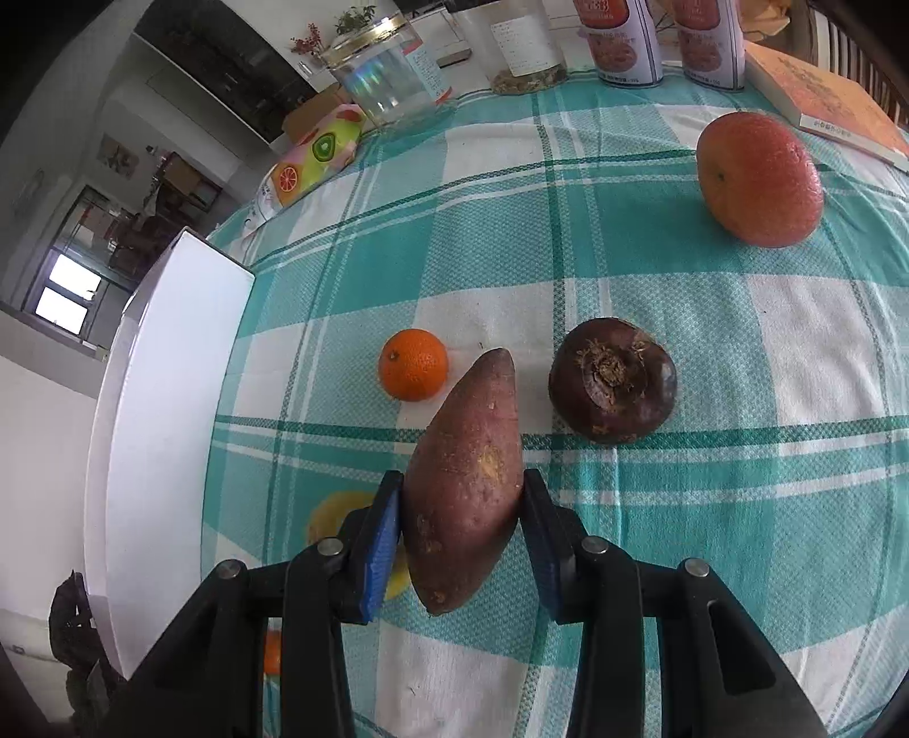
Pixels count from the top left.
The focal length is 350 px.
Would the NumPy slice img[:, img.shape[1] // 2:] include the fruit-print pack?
no
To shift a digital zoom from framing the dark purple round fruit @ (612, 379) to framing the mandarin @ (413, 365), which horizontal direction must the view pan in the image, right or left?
left
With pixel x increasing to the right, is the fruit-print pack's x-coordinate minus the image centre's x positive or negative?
negative
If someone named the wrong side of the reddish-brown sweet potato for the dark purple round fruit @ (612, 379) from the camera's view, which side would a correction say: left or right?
right
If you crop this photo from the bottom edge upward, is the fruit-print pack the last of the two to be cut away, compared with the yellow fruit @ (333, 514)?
yes
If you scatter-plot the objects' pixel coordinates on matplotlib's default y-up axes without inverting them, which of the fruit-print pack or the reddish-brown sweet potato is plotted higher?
the reddish-brown sweet potato
